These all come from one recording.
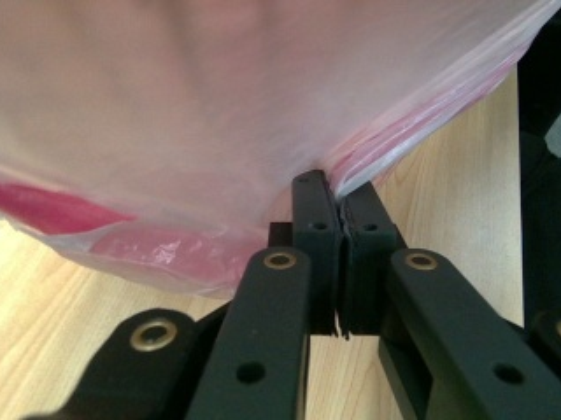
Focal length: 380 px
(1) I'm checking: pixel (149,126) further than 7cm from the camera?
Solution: yep
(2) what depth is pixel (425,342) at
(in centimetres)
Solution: 6.0cm
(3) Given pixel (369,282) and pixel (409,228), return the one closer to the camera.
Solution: pixel (369,282)
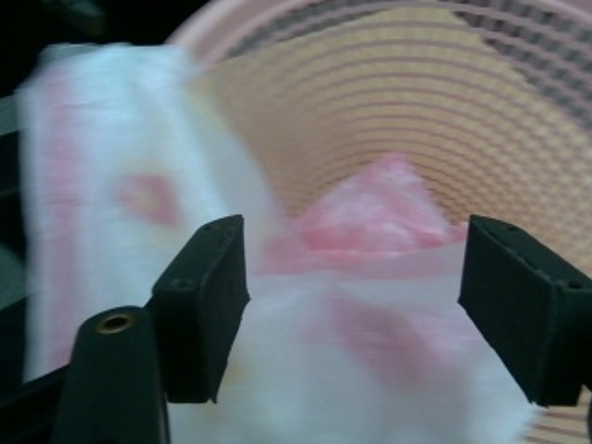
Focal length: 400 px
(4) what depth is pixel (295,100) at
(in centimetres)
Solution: 27.5cm
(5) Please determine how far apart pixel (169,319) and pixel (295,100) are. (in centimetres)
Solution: 22.4cm
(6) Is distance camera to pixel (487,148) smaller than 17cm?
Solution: nope
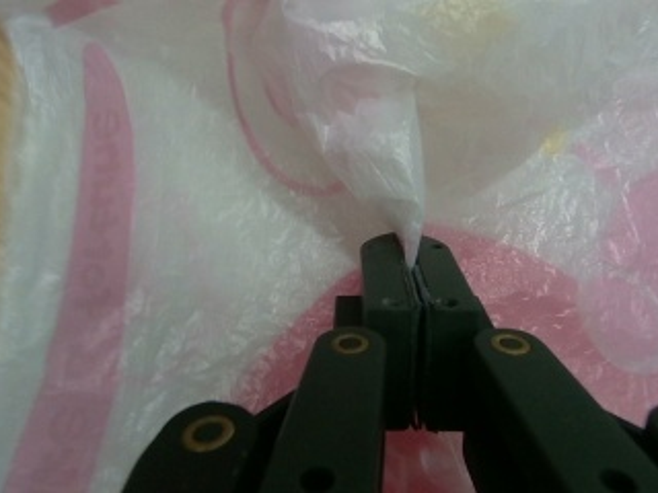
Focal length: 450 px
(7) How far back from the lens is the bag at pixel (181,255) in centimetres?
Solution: 13.1cm
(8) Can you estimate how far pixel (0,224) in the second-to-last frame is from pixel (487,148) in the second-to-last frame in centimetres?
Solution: 51.7cm
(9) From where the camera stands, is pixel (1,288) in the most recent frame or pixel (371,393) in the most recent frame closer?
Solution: pixel (371,393) in the most recent frame
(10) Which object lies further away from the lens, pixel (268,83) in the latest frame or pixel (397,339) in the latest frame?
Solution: pixel (268,83) in the latest frame
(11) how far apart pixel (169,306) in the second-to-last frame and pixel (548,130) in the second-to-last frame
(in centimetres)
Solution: 26.8cm
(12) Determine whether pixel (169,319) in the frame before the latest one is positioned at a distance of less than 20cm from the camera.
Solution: yep
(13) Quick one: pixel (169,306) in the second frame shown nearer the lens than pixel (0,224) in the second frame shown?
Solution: yep
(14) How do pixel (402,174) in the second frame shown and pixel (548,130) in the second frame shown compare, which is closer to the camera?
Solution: pixel (548,130) in the second frame shown
